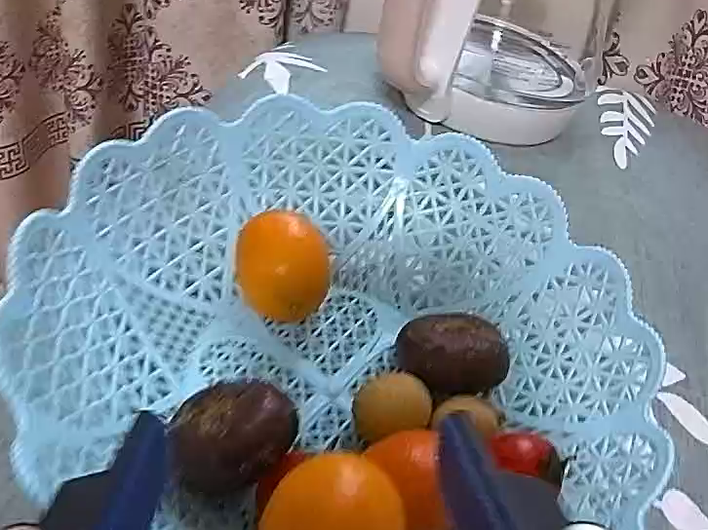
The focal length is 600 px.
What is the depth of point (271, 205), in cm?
24.8
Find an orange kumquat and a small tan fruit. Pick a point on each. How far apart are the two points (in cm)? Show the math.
Orange kumquat: at (284, 264), depth ~ 21.2 cm
Small tan fruit: at (391, 405), depth ~ 18.8 cm
Offset in the image plane ~ 5.7 cm
Depth offset = 21.2 - 18.8 = 2.4 cm
Distance = sqrt(offset in the image plane**2 + depth offset**2) = sqrt(5.7**2 + 2.4**2) = 6.2 cm
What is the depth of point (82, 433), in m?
0.16
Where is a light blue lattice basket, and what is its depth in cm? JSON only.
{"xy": [129, 259], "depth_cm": 21.0}
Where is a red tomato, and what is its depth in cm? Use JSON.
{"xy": [528, 453], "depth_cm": 16.1}
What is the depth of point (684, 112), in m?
0.51
